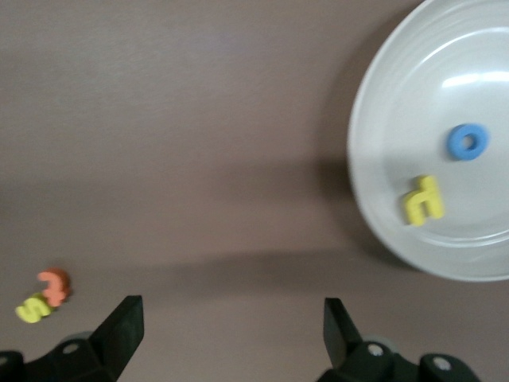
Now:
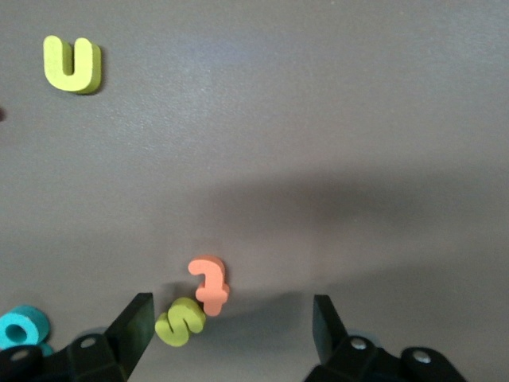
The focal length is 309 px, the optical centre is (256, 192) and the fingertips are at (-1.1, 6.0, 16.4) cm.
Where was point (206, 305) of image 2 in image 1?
[50, 299]
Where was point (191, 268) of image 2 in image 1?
[39, 277]
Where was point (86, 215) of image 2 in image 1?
out of view
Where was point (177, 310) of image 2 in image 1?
[32, 301]
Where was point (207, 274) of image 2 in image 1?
[51, 280]
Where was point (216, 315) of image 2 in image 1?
[56, 306]
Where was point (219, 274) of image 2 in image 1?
[59, 281]
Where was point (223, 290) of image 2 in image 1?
[61, 291]
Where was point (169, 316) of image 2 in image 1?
[26, 304]
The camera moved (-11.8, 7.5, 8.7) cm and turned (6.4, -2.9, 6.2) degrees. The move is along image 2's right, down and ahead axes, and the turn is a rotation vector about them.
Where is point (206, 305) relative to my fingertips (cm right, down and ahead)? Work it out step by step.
Same point in image 1: (50, 299)
Lens distortion: small
Without the rotation = (50, 299) rotated by (-6.4, 2.9, -6.2) degrees = (77, 357)
Shift in x = 77 − 206 = -129 px
Pixels from centre = 77 − 256 = -179 px
Depth = (focal length × move right − pixels from centre × move ahead) / shift = (309 × (-11.8) − (-179) × 8.7) / (-129) = (-3646.2 − (-1557.3)) / (-129) = -2088.9 / (-129) = 16.2 cm
Right of the camera = (x − centre x) × depth / focal length = (206 − 256) × 16.2 / 309 = -2.6 cm
Down from the camera = (y − centre y) × depth / focal length = (305 − 192) × 16.2 / 309 = 5.9 cm
From the fingertips = (right, down, depth) − fingertips = (-2.6, 5.9, 16.2) − (-1.1, 6.0, 16.4) = (-1.5, -0.1, -0.2) cm
Between the fingers? yes
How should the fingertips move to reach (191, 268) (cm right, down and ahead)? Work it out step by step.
Same point in image 1: (39, 277)
Lens distortion: small
Without the rotation = (39, 277) rotated by (-6.4, 2.9, -6.2) degrees = (65, 335)
Shift in x = 65 − 191 = -126 px
Pixels from centre = 65 − 256 = -191 px
Depth = (focal length × move right − pixels from centre × move ahead) / shift = (309 × (-11.8) − (-191) × 8.7) / (-126) = (-3646.2 − (-1661.7)) / (-126) = -1984.5 / (-126) = 15.8 cm
Right of the camera = (x − centre x) × depth / focal length = (191 − 256) × 15.8 / 309 = -3.3 cm
Down from the camera = (y − centre y) × depth / focal length = (268 − 192) × 15.8 / 309 = 3.9 cm
From the fingertips = (right, down, depth) − fingertips = (-3.3, 3.9, 15.8) − (-1.1, 6.0, 16.4) = (-2.2, -2.1, -0.6) cm
Between the fingers? no
